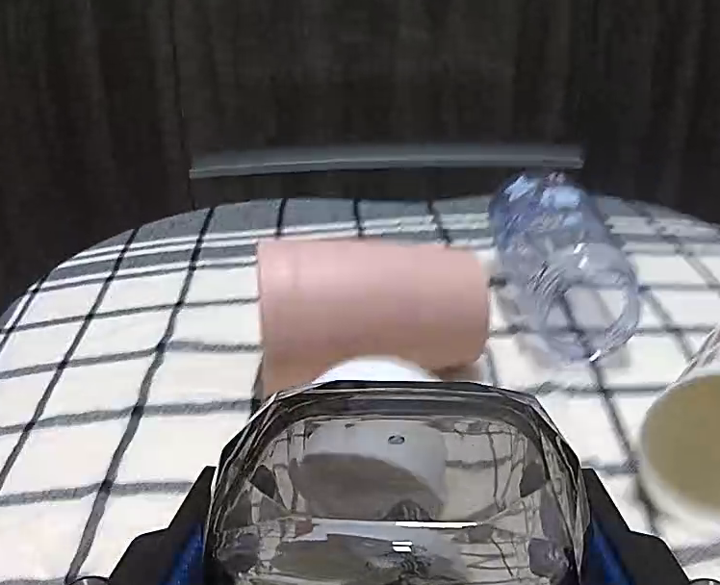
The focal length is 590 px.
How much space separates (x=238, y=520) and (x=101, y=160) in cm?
86.3

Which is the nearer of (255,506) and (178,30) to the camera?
(255,506)

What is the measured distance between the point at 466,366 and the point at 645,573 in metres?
0.224

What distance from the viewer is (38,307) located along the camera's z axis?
1.221 feet

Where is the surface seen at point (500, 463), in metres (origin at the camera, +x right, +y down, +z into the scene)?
(0.023, 0.029, 0.095)

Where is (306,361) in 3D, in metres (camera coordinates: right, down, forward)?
(-0.023, 0.029, 0.252)

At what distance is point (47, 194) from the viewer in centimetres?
84.9

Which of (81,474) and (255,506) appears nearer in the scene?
(255,506)

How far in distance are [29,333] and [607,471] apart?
344 mm

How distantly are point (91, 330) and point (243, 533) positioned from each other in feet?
0.978

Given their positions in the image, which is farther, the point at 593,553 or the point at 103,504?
the point at 103,504

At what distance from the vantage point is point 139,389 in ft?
0.952

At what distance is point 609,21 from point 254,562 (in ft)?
2.822

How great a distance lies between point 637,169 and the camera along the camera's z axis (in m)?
0.838

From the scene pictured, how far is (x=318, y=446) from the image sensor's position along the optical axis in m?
0.101

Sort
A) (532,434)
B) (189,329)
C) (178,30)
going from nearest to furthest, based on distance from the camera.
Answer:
(532,434) < (189,329) < (178,30)

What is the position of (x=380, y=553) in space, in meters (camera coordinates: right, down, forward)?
(0.003, 0.038, 0.080)

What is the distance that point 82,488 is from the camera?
22.8cm

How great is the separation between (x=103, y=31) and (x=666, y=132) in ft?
2.783

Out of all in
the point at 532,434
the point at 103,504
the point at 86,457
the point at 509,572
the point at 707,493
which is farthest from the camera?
the point at 86,457

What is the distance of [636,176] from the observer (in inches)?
33.20

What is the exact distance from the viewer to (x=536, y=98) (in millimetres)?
792

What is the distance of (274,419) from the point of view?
10.7cm
